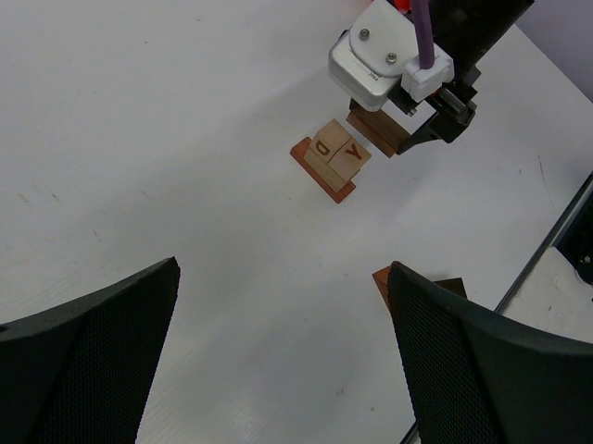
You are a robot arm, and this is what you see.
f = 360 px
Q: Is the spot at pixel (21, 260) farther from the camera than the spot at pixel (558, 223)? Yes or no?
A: No.
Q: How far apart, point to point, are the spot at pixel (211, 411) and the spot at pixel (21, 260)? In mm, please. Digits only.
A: 232
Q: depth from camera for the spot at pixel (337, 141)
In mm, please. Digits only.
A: 391
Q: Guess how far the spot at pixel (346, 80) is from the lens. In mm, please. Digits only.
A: 204
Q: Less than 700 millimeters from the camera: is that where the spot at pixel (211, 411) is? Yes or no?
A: Yes.
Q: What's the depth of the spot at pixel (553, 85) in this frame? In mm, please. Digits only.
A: 650
